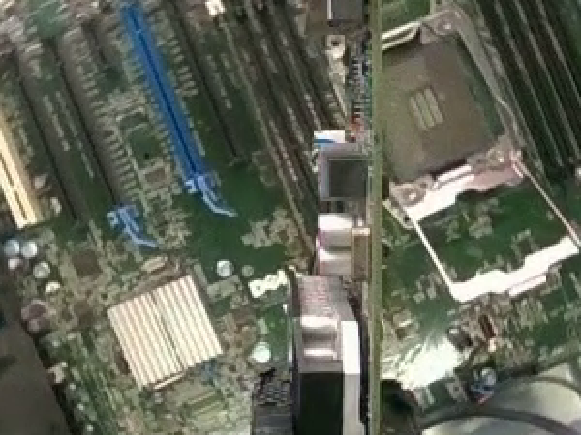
how far away is point (492, 223) from the camera in this shot
Reply in plain English.

It's about 37.8 cm away.

How far away from the viewer does the empty processor socket at (454, 167) sit? Reply in plain English.

Somewhere near 37.3 cm.

How far back from the lens is point (500, 66)? Reply in plain English.

Close to 37.4 cm.

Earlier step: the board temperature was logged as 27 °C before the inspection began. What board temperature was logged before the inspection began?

27 °C

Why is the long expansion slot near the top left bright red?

It's blue, not red.

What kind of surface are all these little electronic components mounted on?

They are mounted on green printed circuit boards.

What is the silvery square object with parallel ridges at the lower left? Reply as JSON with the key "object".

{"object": "heatsink"}

